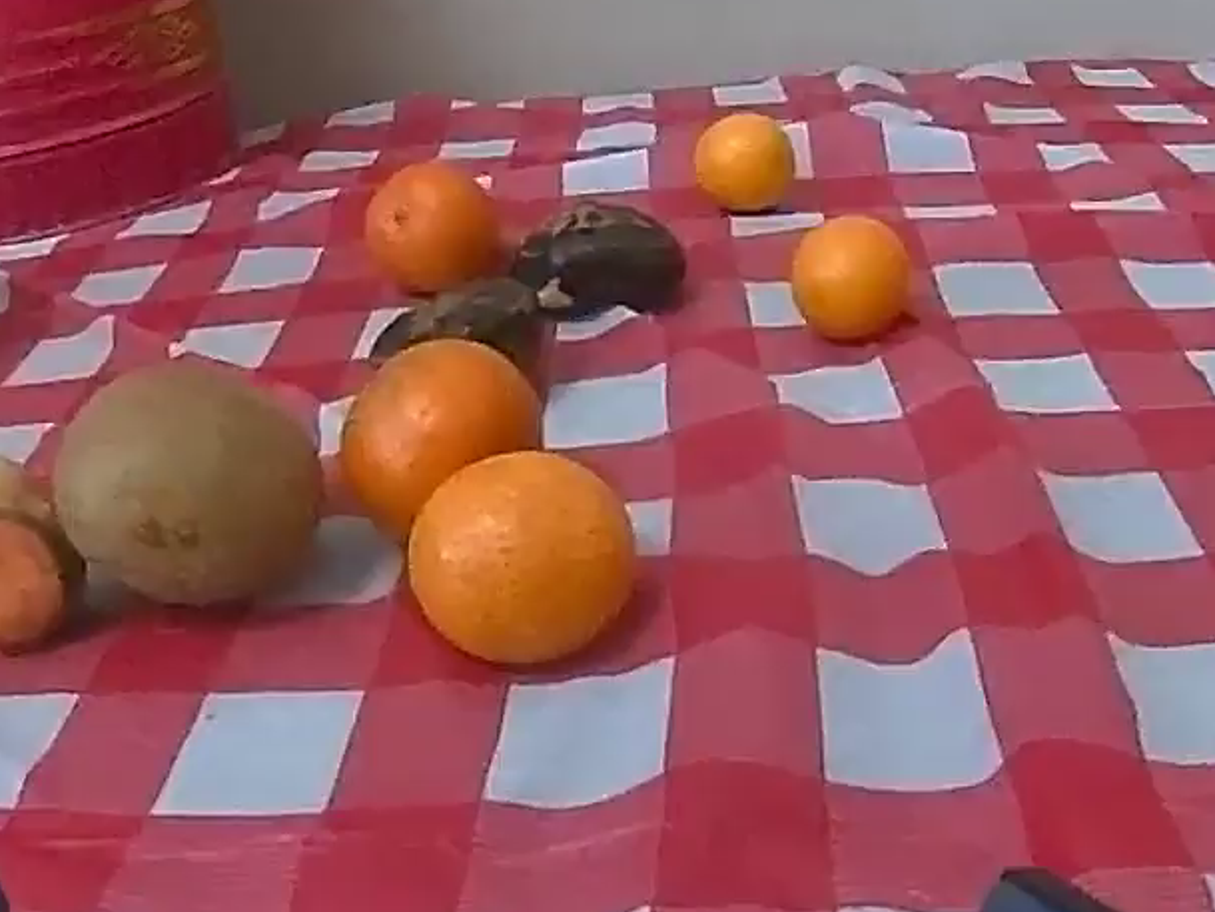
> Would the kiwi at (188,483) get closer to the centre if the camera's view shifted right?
No
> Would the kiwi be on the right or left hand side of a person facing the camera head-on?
Right
